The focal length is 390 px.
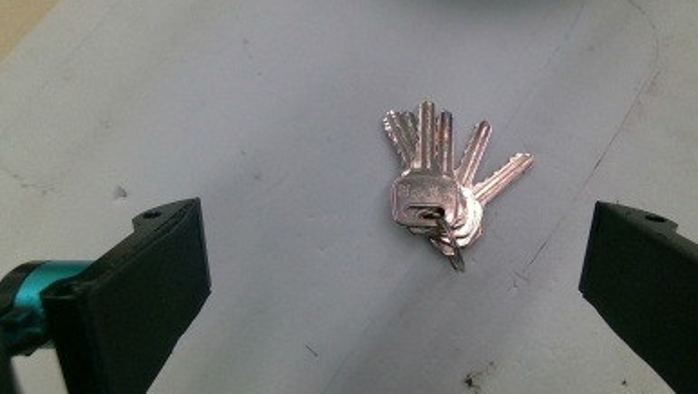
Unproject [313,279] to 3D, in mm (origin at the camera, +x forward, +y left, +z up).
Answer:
(151, 13, -31)

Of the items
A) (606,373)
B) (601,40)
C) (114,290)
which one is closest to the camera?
(114,290)

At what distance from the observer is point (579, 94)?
156mm

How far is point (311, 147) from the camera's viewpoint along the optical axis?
162mm

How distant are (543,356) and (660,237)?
0.266 ft

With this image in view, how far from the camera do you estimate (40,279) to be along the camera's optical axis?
0.234ft

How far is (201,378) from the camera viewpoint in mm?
147

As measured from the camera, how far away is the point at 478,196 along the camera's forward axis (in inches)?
5.90

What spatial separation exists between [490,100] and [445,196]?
4.5cm

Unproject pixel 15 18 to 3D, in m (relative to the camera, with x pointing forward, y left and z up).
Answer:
(0.188, 0.160, 0.085)

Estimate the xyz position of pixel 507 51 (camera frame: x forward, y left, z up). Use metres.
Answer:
(0.162, -0.066, 0.061)

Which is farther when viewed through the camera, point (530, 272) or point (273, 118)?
point (273, 118)

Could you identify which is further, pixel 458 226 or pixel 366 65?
pixel 366 65

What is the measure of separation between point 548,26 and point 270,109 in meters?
0.123

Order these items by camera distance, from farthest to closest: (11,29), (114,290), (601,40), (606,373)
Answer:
1. (11,29)
2. (601,40)
3. (606,373)
4. (114,290)

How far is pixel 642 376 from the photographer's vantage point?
0.134 metres

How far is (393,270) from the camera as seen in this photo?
0.149 meters

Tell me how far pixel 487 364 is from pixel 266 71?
0.146 meters

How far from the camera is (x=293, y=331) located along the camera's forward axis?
14.7 centimetres

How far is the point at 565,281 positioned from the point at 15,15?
27.1 cm

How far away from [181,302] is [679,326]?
9.4cm

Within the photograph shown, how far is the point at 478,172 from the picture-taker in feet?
0.502

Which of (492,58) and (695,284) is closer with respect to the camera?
(695,284)
